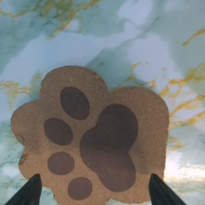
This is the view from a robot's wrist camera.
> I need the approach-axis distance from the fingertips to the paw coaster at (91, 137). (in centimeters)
2 centimetres
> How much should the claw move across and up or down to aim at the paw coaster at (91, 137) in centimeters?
left 0 centimetres and up 2 centimetres
